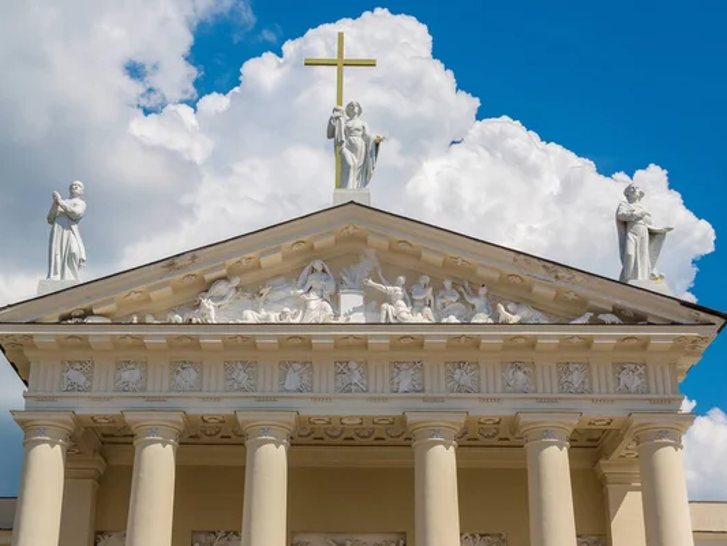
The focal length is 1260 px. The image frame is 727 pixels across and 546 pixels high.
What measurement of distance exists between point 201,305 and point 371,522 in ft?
20.6

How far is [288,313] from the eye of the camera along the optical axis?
25.0 m

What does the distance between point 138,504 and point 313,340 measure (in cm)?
450

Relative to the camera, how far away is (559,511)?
2349cm

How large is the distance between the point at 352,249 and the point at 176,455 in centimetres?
602

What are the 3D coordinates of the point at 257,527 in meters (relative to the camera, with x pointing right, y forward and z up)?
(-1.97, 23.25, -4.71)

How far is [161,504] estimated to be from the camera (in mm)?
23510

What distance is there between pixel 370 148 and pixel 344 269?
3.00 m

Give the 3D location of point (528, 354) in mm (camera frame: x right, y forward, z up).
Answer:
(3232, 24691, -1589)

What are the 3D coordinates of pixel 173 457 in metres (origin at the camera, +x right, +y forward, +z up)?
(-3.66, 24.21, -3.56)

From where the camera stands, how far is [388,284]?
83.3ft

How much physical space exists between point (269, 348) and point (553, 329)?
5497 mm

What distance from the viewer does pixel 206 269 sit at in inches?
987

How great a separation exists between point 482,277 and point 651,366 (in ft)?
12.2

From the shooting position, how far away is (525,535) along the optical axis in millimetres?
27101

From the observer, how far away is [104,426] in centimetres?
2524

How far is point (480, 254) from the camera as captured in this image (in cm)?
2516

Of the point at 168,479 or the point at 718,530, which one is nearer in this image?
the point at 168,479

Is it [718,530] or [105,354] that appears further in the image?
[718,530]

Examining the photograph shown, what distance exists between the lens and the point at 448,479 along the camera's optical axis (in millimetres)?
23713
